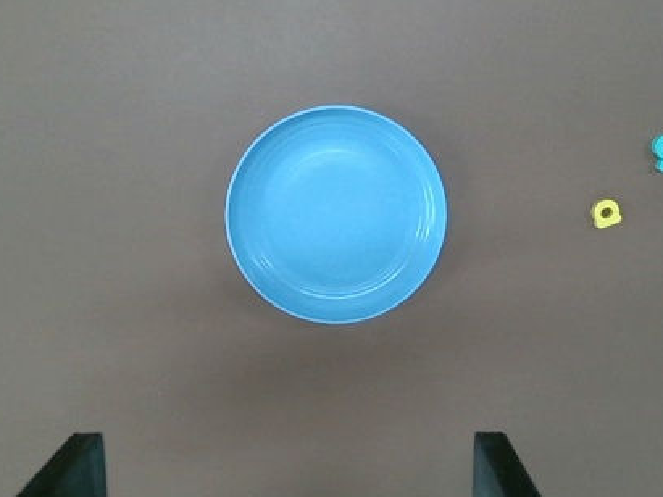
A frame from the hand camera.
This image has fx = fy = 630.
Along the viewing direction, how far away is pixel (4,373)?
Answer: Around 600 mm
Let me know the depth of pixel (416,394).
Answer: Around 618 mm
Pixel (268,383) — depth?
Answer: Around 611 mm
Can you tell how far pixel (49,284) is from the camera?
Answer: Around 584 mm
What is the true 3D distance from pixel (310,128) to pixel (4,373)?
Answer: Around 374 mm
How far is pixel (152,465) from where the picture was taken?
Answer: Around 624 mm
